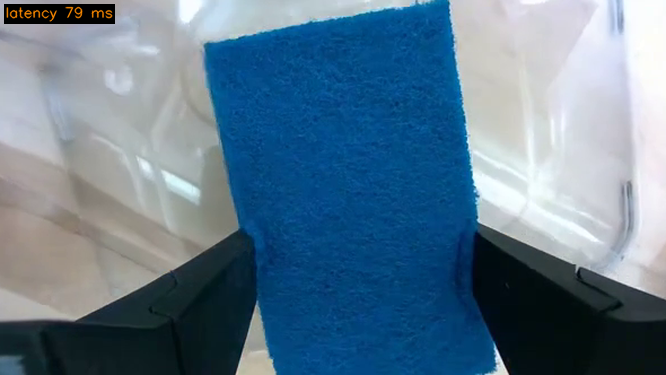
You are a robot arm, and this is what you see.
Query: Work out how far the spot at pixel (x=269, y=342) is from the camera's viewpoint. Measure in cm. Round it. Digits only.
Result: 10
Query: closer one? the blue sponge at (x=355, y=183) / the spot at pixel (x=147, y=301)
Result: spot at pixel (x=147, y=301)
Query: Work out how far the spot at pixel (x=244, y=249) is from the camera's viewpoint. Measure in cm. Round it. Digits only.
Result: 9
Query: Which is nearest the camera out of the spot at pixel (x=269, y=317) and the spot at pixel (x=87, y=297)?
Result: spot at pixel (x=269, y=317)
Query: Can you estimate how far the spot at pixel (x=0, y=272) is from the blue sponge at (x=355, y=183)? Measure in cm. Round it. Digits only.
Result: 16
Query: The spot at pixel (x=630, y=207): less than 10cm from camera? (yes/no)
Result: no
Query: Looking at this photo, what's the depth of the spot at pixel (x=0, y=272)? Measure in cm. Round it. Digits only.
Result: 15
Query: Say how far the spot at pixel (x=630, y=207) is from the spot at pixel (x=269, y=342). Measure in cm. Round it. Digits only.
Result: 16
